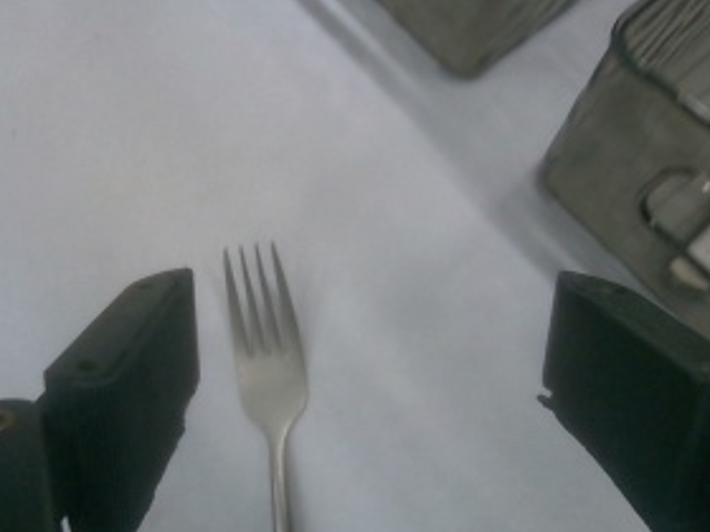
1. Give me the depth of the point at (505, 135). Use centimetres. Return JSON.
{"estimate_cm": 21.7}
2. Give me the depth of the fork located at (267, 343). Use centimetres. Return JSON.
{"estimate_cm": 19.6}
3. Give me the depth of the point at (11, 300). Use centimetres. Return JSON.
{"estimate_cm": 20.3}
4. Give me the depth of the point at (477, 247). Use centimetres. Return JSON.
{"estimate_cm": 20.5}
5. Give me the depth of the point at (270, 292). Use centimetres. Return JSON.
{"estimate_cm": 20.2}
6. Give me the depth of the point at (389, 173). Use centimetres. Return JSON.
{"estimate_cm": 21.4}
